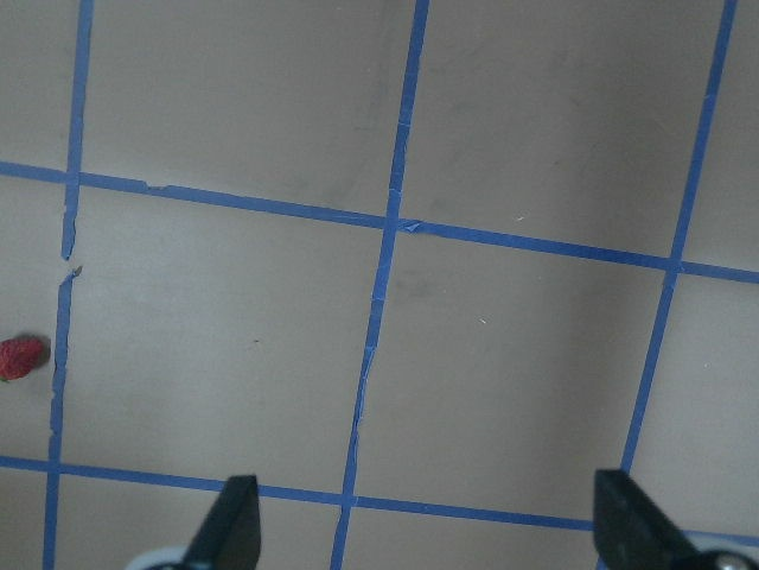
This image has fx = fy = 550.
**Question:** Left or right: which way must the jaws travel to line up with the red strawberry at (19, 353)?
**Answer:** Left

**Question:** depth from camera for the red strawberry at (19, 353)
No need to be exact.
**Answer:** 16 in

